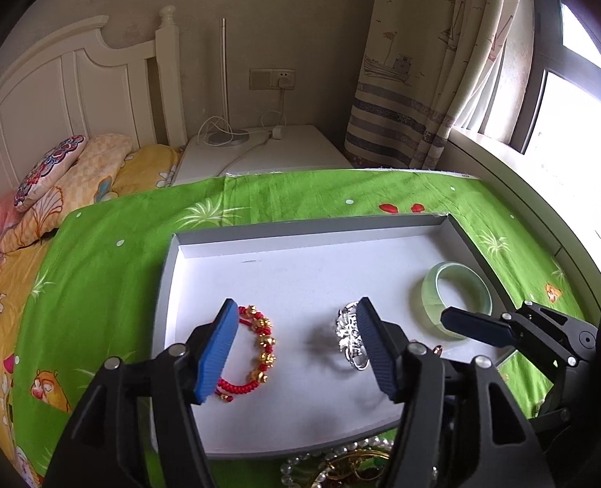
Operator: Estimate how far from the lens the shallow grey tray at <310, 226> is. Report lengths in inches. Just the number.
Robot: 8.5
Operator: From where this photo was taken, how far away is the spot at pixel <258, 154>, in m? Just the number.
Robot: 0.692
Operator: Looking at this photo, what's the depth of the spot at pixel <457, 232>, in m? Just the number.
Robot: 0.230
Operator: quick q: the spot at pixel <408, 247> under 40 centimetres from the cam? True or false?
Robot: True
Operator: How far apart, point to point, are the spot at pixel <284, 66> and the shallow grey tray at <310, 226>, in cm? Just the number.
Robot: 84.4
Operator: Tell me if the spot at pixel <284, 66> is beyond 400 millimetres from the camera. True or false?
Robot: True
